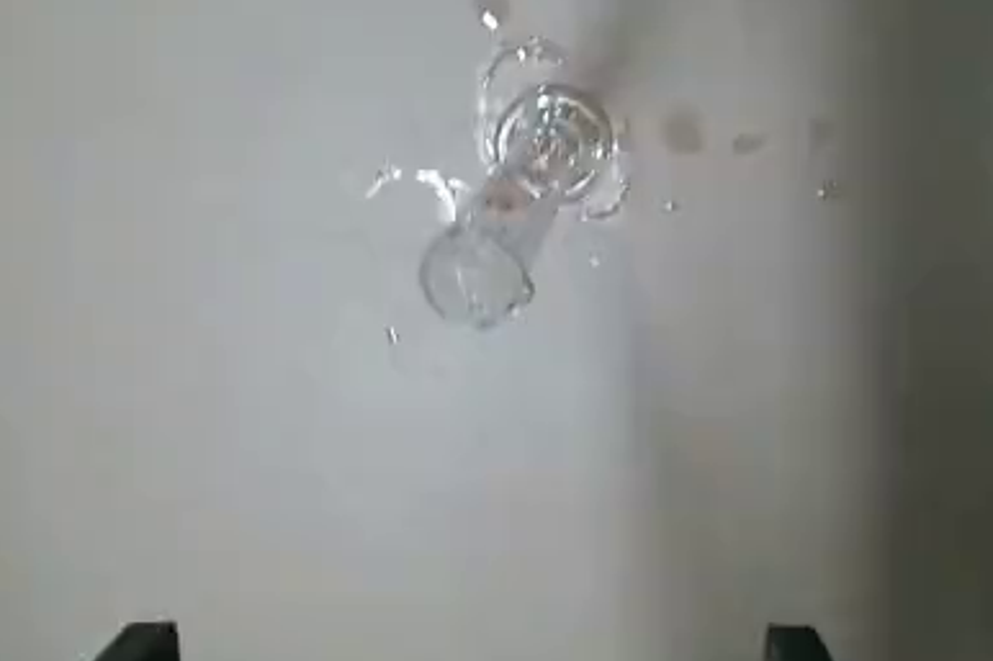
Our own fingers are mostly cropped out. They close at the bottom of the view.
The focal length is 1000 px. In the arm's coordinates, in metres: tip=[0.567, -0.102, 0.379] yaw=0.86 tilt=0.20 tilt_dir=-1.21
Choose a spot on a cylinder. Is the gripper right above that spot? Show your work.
Cylinder: pixel (508, 191)
Spot straight below the gripper: (598, 197)
Gap right in the image ≈ -0.047 m
Gap up in the image ≈ 0.003 m
Image right, in the arm's axes = (cos(yaw), sin(yaw)) = (cos(0.86), sin(0.86)) = (0.652, 0.758)
Image up, in the arm's axes = (-sin(yaw), cos(yaw)) = (-0.758, 0.652)
Move = gap right × image right + gap up × image up = -0.047 × (0.652, 0.758) + 0.003 × (-0.758, 0.652) = (-0.033, -0.034) m
Goal = tip + move = (0.567, -0.102) + (-0.033, -0.034) = (0.534, -0.136) m
Length of the move = √((-0.033)² + (-0.034)²) = 0.047 m
Lined up (within 0.02 m)? 0.047 ≥ 0.02, so no
